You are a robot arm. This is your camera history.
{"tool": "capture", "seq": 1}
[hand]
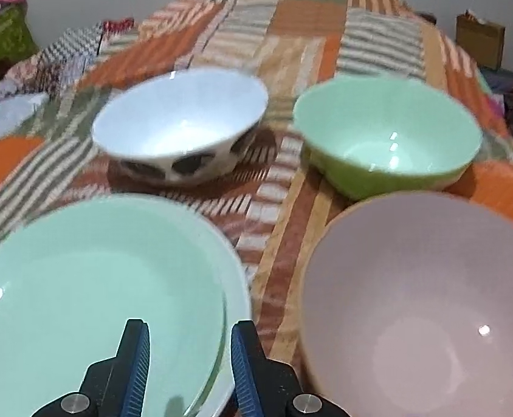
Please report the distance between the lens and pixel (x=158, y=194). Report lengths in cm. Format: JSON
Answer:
{"result_cm": 27.5}
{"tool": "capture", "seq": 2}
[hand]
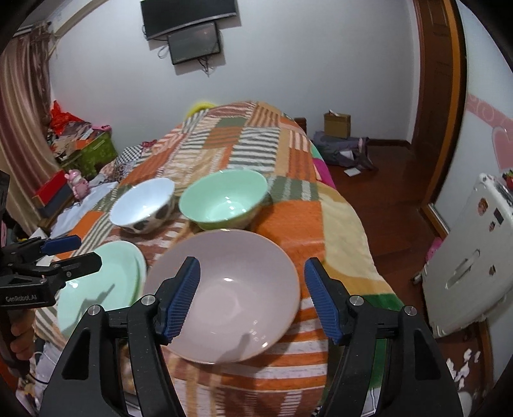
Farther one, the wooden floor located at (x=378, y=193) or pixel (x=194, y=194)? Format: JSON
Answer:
{"result": "wooden floor located at (x=378, y=193)"}
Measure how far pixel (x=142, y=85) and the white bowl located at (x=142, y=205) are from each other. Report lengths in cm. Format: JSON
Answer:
{"result_cm": 154.7}
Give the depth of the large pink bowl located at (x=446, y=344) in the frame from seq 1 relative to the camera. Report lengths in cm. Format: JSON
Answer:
{"result_cm": 17.3}
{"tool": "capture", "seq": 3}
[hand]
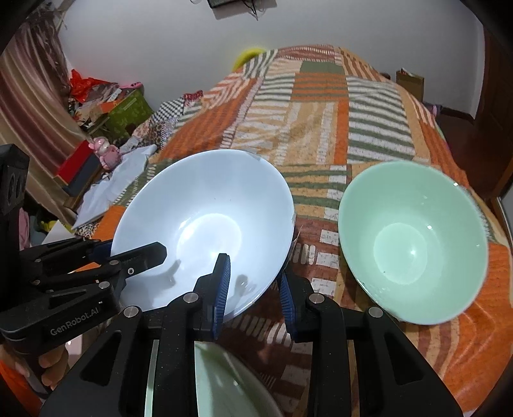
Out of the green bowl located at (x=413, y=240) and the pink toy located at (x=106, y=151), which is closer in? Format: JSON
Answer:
{"result": "green bowl"}
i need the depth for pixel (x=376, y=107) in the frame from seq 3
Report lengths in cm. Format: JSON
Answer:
{"result_cm": 26.9}
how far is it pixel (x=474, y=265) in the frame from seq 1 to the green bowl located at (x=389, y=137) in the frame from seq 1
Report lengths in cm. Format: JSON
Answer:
{"result_cm": 15.7}
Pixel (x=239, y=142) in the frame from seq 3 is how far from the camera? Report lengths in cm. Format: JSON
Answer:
{"result_cm": 31.9}
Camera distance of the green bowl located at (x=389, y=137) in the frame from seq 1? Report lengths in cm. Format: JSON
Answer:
{"result_cm": 31.1}
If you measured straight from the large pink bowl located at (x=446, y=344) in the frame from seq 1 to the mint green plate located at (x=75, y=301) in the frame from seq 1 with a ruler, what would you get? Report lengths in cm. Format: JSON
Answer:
{"result_cm": 21.0}
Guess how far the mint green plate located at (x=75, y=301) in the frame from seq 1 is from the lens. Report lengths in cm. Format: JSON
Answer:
{"result_cm": 19.6}
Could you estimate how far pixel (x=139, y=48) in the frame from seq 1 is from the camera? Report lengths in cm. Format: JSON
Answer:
{"result_cm": 53.2}
